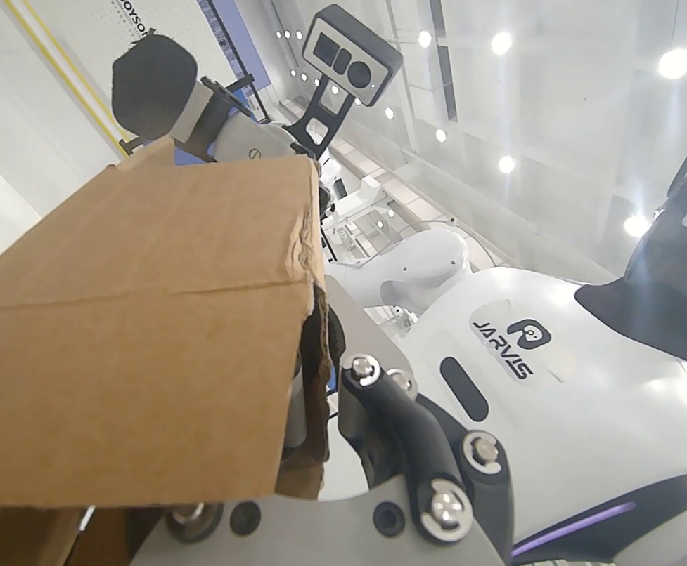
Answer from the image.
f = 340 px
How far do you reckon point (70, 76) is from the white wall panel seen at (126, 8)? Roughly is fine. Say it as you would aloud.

twenty-four inches

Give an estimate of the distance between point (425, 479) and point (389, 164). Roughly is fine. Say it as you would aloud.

three hundred three inches

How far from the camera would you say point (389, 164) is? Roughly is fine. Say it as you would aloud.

two hundred eighty-six inches

